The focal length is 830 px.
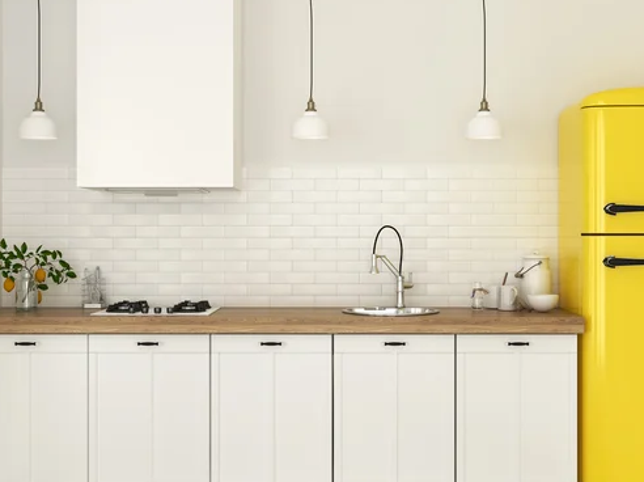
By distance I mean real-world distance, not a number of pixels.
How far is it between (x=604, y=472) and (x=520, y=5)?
2.72m

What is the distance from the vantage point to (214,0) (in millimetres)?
4537

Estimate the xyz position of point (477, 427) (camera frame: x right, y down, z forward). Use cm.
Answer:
(81, 97, 429)

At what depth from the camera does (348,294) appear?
4.98 m

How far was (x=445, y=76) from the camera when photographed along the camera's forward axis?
4961mm

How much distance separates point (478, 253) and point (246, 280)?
1.41 metres

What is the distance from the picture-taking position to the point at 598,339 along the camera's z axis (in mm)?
4229

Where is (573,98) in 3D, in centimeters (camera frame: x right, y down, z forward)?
(152, -85, 493)

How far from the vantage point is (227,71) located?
454 centimetres

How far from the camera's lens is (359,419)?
4305 mm

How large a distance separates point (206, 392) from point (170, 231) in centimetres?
115

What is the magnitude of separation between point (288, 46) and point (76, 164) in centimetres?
145

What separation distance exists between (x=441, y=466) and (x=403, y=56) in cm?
239

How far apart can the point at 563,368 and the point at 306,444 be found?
1393 mm

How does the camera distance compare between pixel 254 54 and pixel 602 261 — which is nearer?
pixel 602 261

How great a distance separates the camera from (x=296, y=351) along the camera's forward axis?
14.1 feet

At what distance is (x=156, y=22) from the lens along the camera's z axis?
14.9 ft

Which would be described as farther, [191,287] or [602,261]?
[191,287]

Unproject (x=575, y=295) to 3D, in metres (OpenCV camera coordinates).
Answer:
(1.39, 0.30, 4.51)

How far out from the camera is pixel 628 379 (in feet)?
13.8
